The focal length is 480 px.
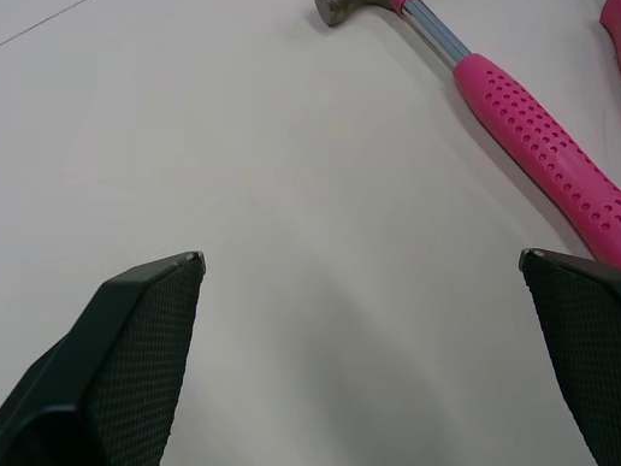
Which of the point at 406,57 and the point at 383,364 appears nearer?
the point at 383,364

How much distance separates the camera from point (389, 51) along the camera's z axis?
216mm

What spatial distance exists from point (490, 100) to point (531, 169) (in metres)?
0.03

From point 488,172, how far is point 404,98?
1.99 inches

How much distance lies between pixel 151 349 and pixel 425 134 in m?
0.15

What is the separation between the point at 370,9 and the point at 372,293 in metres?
0.14

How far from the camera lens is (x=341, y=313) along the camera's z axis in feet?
0.53

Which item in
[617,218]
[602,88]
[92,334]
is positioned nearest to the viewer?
[92,334]

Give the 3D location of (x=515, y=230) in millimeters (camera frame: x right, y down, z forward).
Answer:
(74, -1, 169)

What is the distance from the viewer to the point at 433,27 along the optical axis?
204 mm

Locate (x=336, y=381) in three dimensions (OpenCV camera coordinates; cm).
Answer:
(0.8, 4.7, 15.3)

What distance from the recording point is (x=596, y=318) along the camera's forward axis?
72mm

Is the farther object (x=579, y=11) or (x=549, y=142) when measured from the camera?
(x=579, y=11)

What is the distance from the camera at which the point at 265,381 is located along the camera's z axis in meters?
0.15

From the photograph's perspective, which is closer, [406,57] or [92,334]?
[92,334]

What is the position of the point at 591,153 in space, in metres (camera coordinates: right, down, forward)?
(0.107, -0.030, 0.176)

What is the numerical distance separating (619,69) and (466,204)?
9.0cm

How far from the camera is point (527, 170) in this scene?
6.70 inches

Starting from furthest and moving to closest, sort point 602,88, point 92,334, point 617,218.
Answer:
point 602,88
point 617,218
point 92,334

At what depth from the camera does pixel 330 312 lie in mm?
162

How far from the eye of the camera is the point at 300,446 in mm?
147

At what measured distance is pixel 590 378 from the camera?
0.07m

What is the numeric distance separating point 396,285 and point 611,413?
3.78 inches
